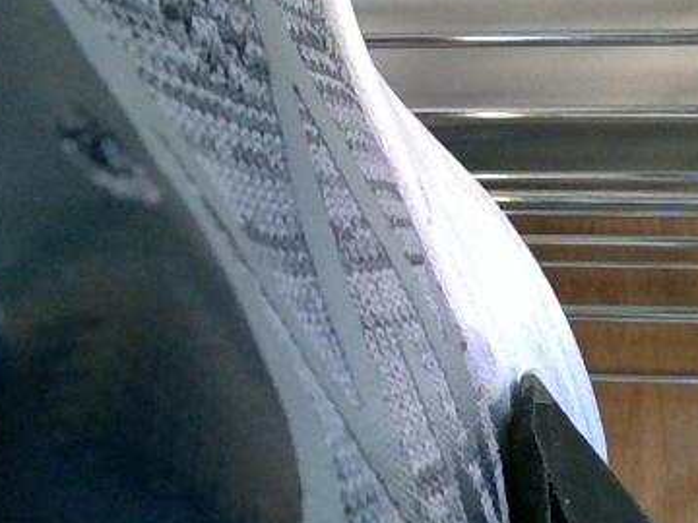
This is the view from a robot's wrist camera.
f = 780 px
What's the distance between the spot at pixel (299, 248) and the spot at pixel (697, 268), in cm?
65.8 cm
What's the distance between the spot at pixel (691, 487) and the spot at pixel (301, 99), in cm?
61.9 cm
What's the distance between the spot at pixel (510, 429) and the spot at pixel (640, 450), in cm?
58.6 cm
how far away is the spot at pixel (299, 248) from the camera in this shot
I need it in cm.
6.7 cm
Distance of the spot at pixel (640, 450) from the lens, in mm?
614 mm
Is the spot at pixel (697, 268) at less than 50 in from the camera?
yep
